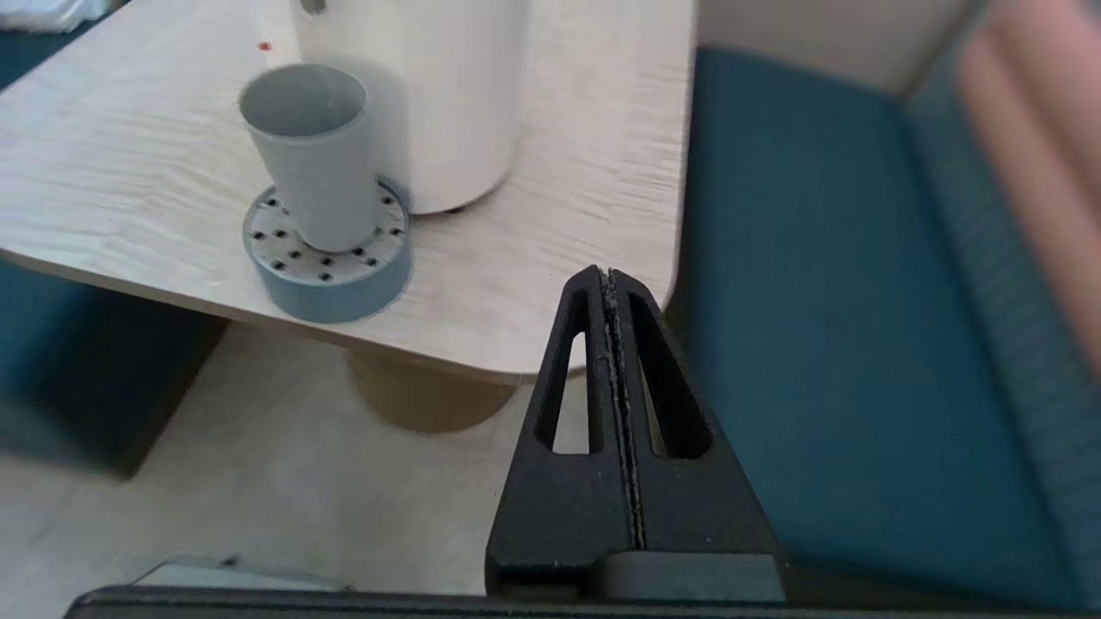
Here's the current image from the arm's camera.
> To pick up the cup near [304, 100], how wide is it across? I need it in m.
0.070 m.
